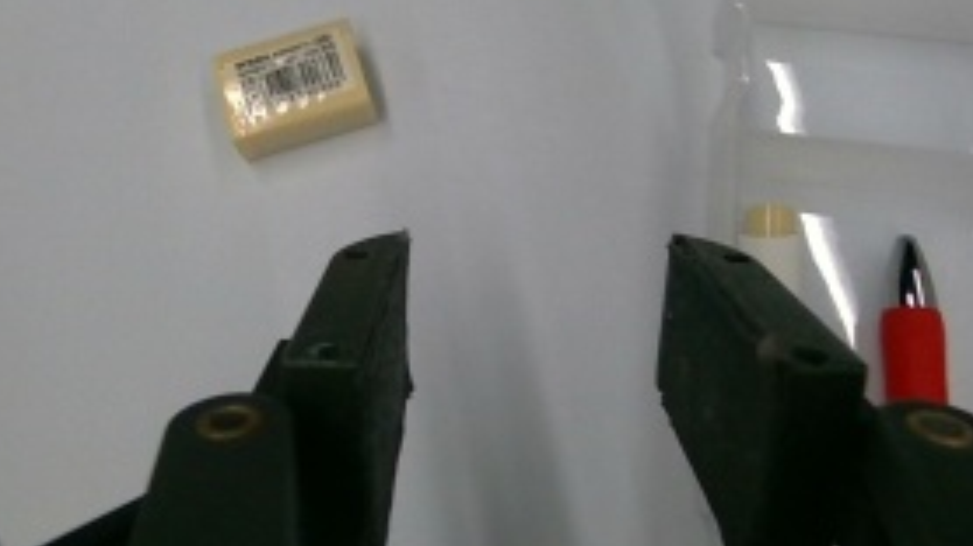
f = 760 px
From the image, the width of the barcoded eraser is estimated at 32 millimeters.
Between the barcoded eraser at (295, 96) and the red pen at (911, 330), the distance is 136 millimeters.
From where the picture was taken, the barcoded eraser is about 169 millimeters away.
